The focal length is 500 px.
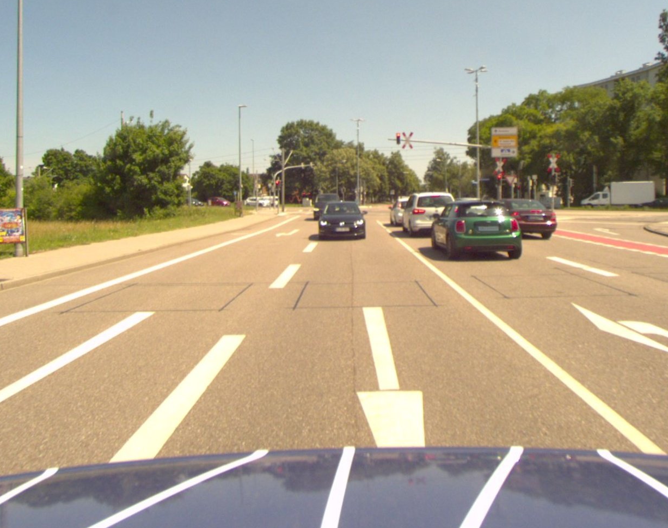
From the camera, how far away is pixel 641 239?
62.2ft

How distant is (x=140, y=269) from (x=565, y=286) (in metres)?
9.45

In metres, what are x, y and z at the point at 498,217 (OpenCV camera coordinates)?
(4.38, -1.27, 12.95)

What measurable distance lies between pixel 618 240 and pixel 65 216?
54589 mm

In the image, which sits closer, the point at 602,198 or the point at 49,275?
the point at 49,275

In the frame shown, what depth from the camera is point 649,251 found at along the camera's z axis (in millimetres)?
14467

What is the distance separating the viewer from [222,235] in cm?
2358

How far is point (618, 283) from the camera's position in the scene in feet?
29.4

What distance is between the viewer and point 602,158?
64.8 m

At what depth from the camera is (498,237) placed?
37.3 ft

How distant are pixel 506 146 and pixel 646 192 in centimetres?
3051

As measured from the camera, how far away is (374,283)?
9604mm

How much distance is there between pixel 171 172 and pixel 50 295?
4259cm

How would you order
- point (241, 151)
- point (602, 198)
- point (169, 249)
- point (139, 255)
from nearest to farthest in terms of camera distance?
point (139, 255) → point (169, 249) → point (241, 151) → point (602, 198)

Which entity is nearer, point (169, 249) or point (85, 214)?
point (169, 249)

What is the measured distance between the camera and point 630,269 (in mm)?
10703

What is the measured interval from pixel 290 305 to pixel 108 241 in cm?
1287

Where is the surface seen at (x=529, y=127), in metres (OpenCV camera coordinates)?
(29.09, -20.11, 70.32)

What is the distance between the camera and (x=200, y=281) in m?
10.4

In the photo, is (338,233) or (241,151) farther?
(241,151)

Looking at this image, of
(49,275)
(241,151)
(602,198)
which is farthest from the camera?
(602,198)

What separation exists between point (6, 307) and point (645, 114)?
64975 millimetres

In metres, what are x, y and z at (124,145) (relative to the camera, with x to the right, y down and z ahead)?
(-21.35, -12.26, 50.23)
